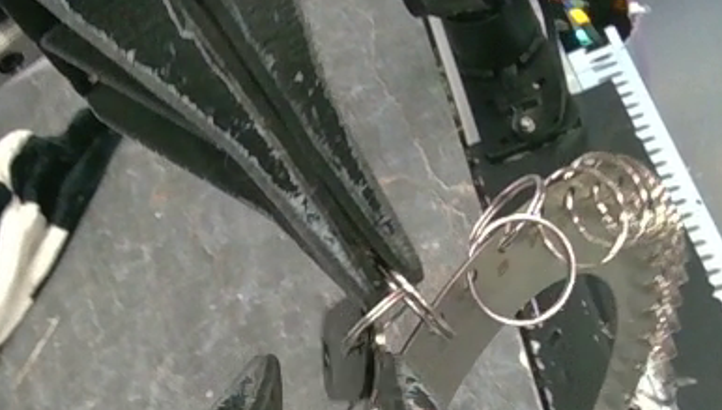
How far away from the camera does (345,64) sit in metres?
0.711

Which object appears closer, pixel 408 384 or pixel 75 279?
pixel 408 384

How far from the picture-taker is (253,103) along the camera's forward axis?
12.8 cm

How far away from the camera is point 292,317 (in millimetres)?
584

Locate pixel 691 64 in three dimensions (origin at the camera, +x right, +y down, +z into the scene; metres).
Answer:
(0.226, -0.095, 0.571)

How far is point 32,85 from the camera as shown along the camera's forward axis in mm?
892

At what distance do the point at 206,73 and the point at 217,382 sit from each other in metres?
0.486

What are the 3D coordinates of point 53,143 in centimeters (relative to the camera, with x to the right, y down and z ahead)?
(-29.1, -5.7, 76.1)

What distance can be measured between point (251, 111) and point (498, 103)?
19.28 inches

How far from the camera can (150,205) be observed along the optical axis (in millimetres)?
711

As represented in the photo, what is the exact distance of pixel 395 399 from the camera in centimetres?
11.9

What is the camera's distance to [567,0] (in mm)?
646

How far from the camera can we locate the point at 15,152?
759mm

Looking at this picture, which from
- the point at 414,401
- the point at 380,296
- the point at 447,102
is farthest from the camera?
the point at 447,102

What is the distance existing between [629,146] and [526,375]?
173 millimetres

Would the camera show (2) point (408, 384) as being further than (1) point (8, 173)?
No

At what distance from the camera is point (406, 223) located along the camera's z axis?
591mm

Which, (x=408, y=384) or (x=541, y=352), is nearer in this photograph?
(x=408, y=384)

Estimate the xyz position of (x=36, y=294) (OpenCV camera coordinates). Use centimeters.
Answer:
(-28.8, 8.0, 70.3)

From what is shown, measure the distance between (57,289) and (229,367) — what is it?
0.212m

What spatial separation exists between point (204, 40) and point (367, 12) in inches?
24.92

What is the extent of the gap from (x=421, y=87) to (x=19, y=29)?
0.518 metres

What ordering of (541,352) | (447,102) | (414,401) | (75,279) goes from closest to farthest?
(414,401) → (541,352) → (447,102) → (75,279)
